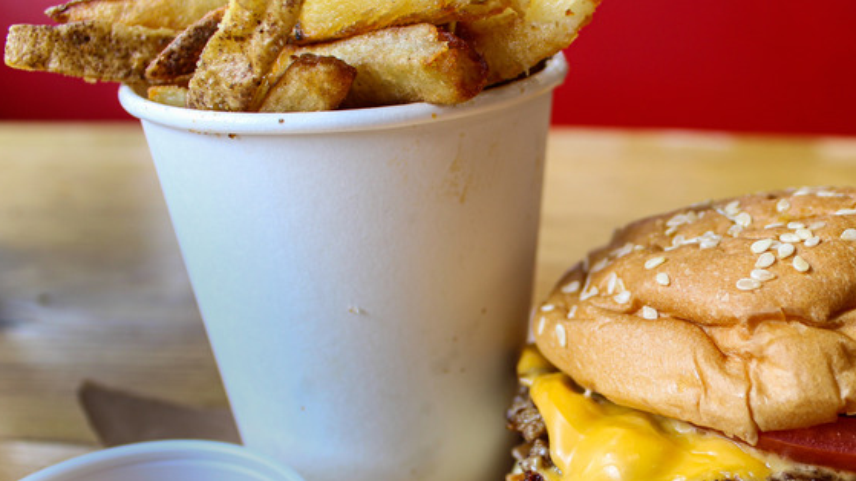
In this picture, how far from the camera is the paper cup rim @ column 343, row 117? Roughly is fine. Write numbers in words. two hundred eighty-one millimetres
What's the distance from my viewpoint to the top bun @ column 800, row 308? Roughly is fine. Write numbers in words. two hundred eighty-five millimetres
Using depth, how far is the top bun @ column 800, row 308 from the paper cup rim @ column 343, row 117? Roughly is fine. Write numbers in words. ninety-nine millimetres
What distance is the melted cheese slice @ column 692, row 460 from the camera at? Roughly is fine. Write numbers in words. two hundred ninety-five millimetres
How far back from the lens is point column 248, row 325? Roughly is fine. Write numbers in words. three hundred eleven millimetres
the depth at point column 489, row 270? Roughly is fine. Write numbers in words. three hundred twenty-one millimetres
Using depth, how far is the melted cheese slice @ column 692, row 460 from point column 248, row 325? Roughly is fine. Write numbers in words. one hundred one millimetres
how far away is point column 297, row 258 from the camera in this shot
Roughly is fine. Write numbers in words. two hundred ninety-eight millimetres
